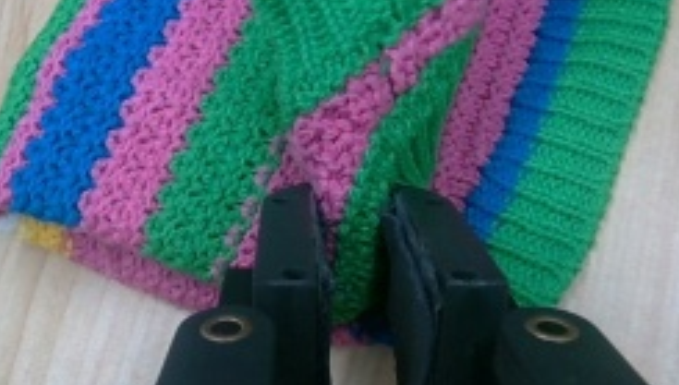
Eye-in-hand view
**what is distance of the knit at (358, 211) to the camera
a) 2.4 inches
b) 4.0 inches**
b)

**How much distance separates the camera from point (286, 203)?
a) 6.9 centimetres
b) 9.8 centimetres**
b)

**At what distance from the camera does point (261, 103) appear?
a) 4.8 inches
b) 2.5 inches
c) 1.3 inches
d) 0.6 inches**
a)

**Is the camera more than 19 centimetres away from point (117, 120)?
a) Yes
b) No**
b)

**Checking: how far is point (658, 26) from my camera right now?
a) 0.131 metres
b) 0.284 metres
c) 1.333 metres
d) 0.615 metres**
a)

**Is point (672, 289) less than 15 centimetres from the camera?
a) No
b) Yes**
b)

